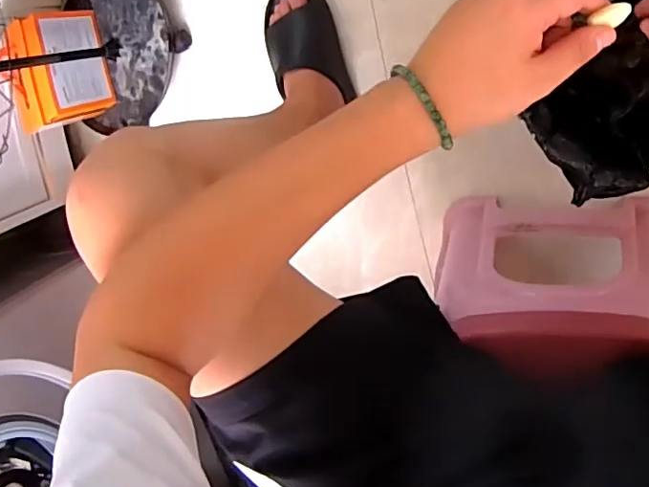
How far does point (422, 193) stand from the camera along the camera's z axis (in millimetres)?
871

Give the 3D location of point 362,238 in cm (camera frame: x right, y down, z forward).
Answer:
(6.1, -0.9, 93.9)

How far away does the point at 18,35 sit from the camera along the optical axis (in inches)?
32.86

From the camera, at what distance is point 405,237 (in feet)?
2.956

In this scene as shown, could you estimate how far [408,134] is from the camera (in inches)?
12.62

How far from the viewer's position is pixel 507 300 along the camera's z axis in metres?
0.605

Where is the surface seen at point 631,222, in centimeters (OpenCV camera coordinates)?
(39.3, -2.0, 68.7)

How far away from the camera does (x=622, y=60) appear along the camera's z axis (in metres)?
0.690

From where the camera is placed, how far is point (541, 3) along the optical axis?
0.957 feet

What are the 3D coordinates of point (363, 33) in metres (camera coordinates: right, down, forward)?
(0.048, -0.303, 0.822)

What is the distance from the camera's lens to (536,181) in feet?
2.628

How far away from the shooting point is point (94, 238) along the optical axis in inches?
15.82
